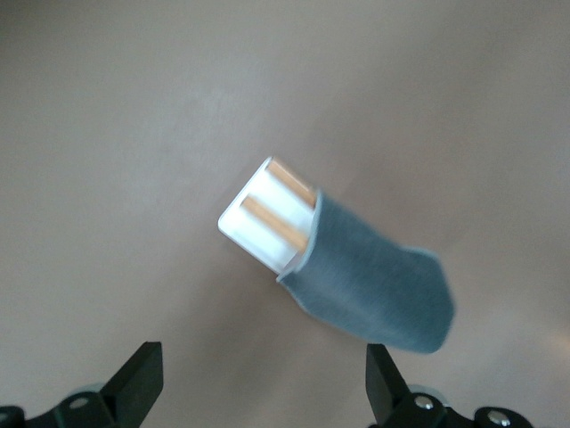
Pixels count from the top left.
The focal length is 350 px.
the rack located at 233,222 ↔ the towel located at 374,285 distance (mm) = 173
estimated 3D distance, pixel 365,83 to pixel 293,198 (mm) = 176
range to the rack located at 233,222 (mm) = 399
